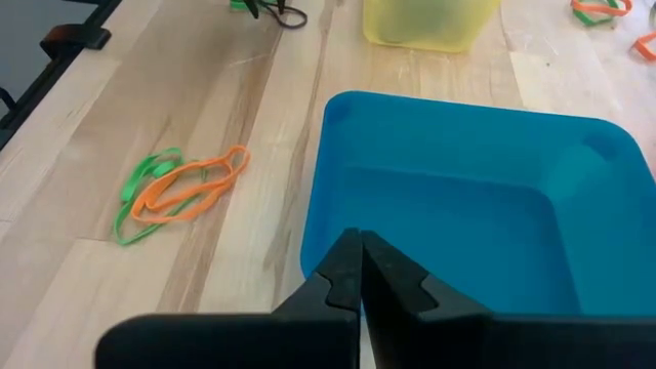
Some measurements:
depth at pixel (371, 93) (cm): 21.9
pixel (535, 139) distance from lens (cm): 22.9
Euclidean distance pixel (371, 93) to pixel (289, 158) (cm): 8.2
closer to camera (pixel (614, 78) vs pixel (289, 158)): pixel (289, 158)
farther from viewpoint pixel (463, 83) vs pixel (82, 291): pixel (463, 83)
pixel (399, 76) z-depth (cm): 31.7
